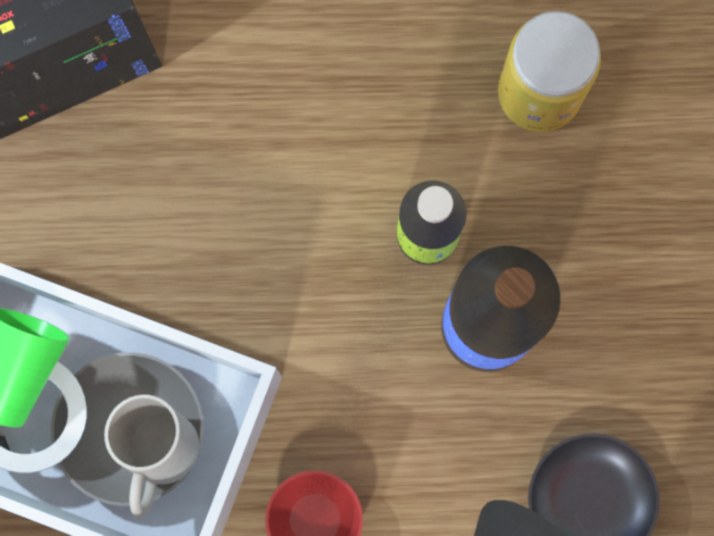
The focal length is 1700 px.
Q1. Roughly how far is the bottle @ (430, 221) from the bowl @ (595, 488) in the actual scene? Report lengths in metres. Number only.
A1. 0.32

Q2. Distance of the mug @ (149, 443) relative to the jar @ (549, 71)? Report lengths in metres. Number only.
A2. 0.50

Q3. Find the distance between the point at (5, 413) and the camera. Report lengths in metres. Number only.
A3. 1.50

